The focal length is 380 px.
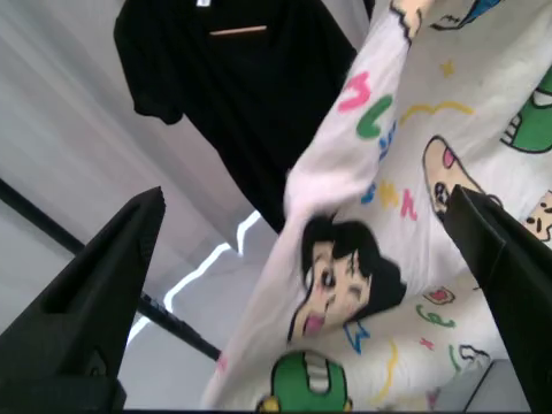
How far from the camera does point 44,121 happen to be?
41.52 inches

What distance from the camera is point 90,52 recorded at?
1.035 meters

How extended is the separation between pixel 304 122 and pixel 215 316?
3.224 ft

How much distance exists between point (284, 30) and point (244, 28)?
6.2 centimetres

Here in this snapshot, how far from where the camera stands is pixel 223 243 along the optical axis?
1.645 metres

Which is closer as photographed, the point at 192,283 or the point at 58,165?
the point at 58,165

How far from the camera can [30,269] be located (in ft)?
4.053

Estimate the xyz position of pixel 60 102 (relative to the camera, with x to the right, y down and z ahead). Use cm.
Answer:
(-61.3, -29.6, 105.7)

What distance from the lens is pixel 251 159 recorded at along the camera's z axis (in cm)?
74.0

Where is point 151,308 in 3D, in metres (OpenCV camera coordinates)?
(-0.223, 0.183, 0.669)

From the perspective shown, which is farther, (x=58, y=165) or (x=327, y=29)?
(x=58, y=165)

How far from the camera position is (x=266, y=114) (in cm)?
64.7

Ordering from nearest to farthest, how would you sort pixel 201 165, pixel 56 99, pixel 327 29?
pixel 327 29 < pixel 56 99 < pixel 201 165

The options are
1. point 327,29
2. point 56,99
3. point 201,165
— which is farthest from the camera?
point 201,165

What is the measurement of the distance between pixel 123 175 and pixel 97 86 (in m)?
0.320

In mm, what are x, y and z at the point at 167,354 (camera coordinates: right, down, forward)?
(-404, 552, 1388)

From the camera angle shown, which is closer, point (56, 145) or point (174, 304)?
point (56, 145)

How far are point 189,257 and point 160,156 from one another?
0.494m

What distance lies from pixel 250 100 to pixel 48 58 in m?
0.694

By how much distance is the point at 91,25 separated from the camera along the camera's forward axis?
3.298 feet

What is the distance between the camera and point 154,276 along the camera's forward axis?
1566 mm

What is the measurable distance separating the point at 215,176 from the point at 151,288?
0.539 meters

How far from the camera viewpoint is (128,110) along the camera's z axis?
1191 millimetres
